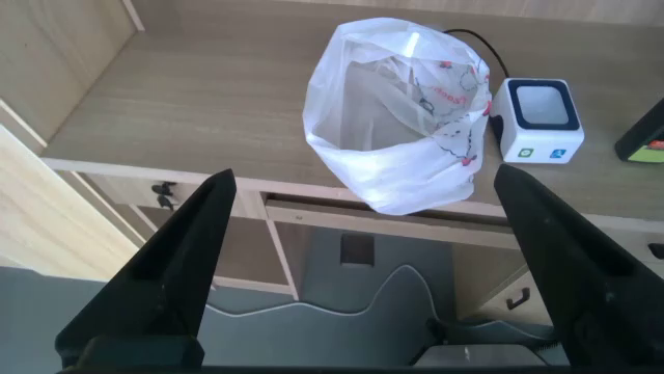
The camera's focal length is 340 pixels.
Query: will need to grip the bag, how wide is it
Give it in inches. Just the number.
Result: 9.6
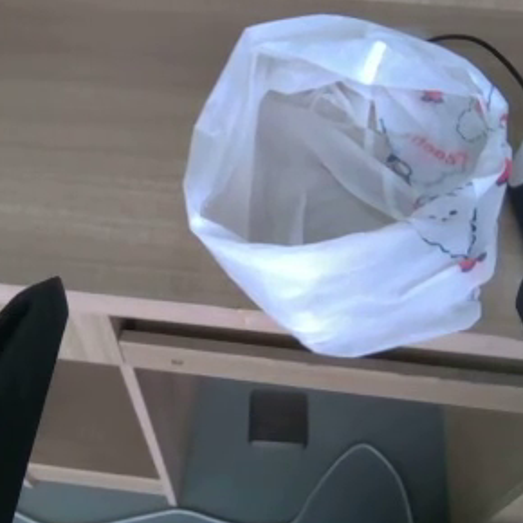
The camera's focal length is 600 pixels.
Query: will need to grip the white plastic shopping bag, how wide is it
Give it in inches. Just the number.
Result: 9.8
